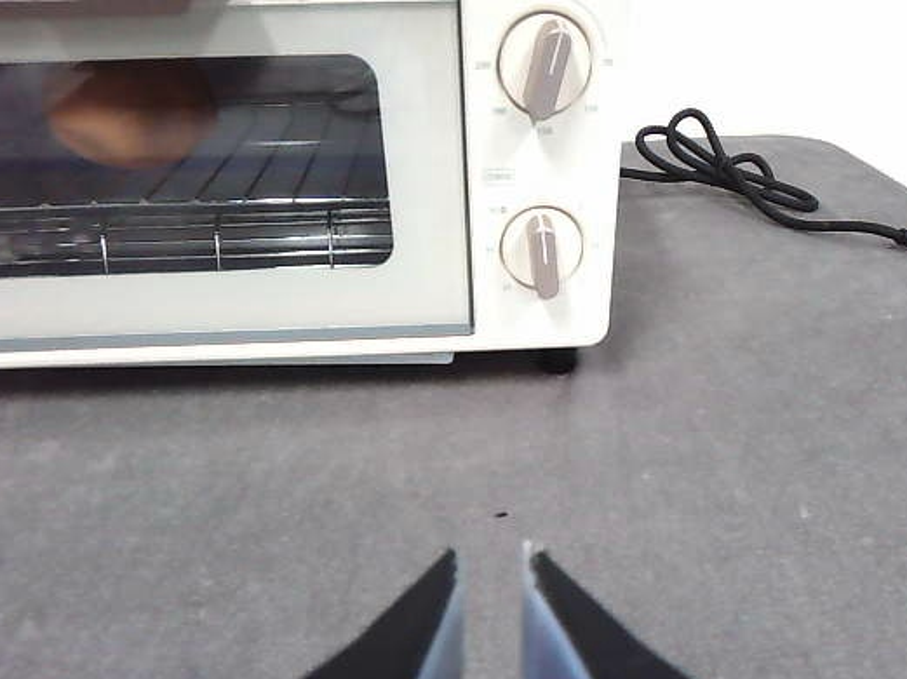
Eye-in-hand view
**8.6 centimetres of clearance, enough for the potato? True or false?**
True

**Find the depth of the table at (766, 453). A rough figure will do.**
Approximately 36 centimetres

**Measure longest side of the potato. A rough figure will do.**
Approximately 6 centimetres

